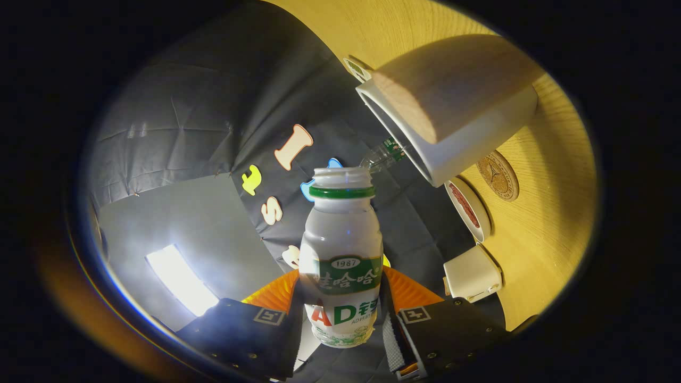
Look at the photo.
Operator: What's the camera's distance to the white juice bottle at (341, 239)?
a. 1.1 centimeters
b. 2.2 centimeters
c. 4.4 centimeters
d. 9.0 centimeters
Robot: d
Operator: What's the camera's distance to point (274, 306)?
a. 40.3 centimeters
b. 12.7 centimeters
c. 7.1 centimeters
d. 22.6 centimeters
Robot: c
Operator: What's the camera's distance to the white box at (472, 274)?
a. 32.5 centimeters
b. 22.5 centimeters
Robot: a
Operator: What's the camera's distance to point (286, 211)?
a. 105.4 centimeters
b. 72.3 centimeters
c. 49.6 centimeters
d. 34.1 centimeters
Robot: a
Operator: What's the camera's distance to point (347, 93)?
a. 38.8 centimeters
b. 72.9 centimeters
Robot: b
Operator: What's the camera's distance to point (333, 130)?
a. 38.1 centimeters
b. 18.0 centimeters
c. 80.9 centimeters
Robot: c
